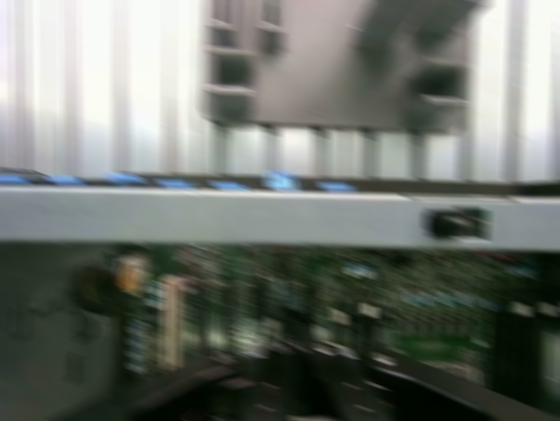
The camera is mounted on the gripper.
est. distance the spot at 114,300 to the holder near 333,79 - 22 cm
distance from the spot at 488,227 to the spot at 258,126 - 20 cm
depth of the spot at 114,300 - 21 cm
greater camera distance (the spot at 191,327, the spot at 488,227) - the spot at 191,327
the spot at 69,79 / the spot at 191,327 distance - 21 cm
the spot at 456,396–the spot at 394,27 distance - 24 cm
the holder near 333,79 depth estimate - 27 cm
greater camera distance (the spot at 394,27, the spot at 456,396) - the spot at 394,27
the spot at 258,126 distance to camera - 28 cm
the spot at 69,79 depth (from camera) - 27 cm
